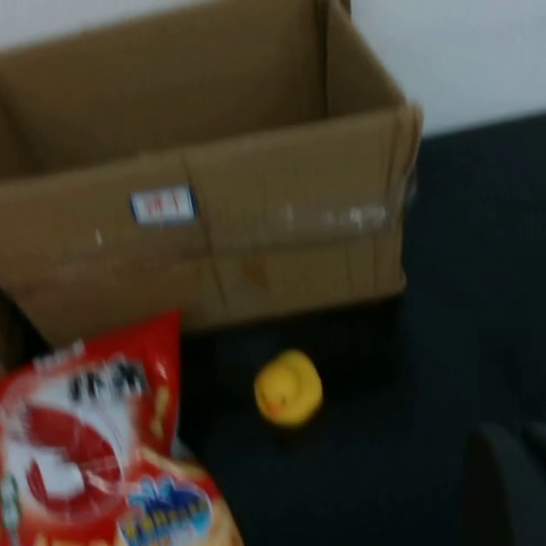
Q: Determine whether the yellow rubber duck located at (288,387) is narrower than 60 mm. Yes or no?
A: yes
